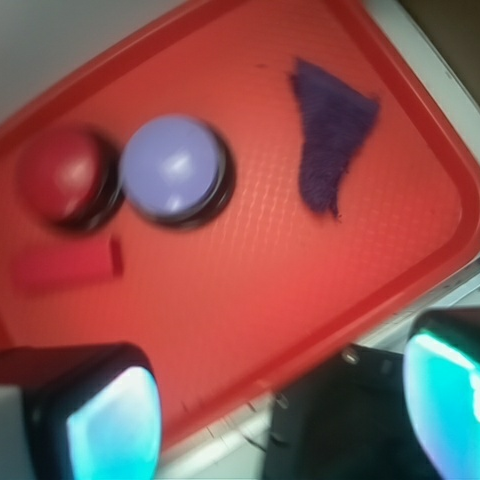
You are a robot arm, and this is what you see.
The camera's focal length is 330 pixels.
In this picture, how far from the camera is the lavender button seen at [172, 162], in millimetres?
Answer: 231 millimetres
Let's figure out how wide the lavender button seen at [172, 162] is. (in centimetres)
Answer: 7.3 centimetres
